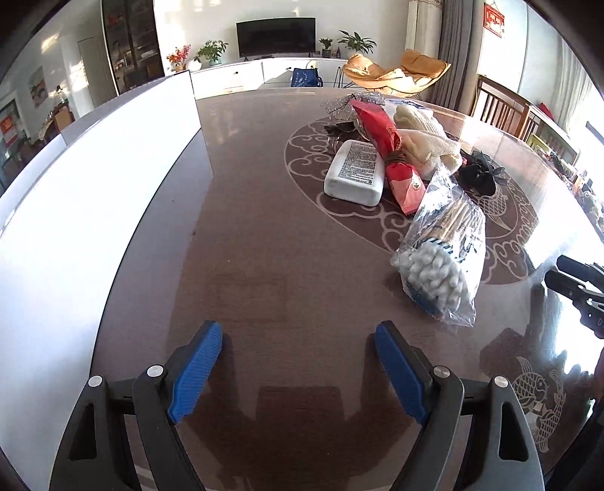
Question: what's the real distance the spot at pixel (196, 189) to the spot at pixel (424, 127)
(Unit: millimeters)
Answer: around 227mm

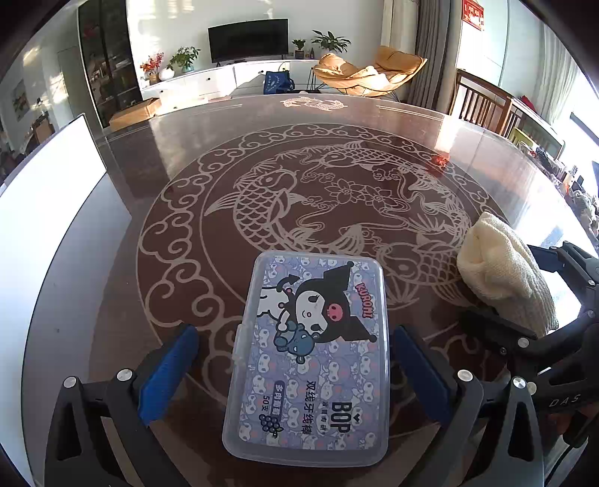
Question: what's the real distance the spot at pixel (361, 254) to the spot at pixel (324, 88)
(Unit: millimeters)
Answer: around 2763mm

